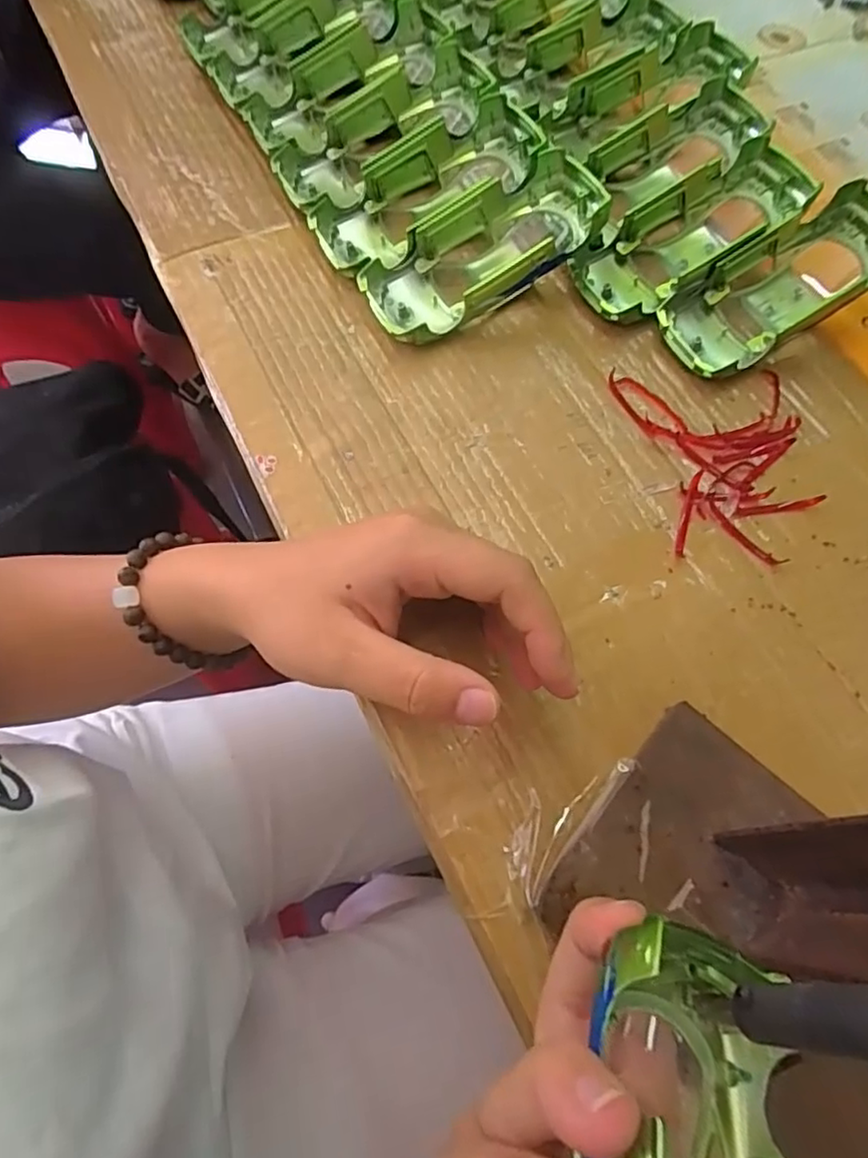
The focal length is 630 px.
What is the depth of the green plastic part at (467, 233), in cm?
33.4
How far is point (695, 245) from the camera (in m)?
0.336
